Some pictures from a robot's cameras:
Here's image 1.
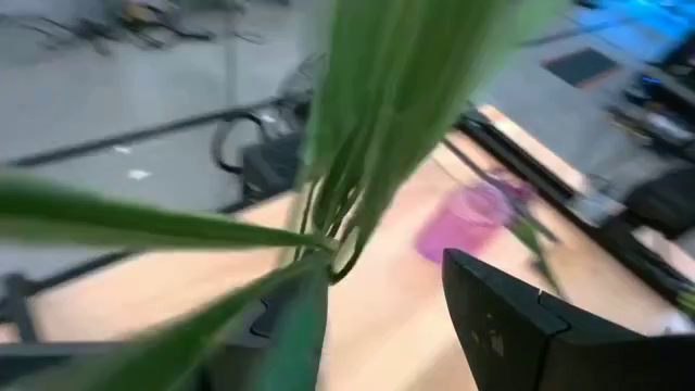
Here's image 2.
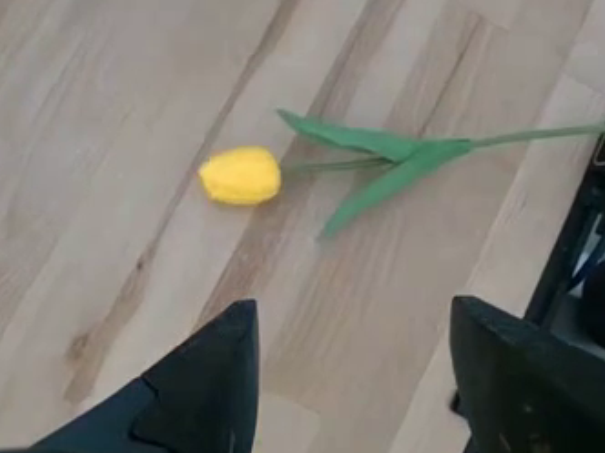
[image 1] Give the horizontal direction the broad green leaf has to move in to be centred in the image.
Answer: right
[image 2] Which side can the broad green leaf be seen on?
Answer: right
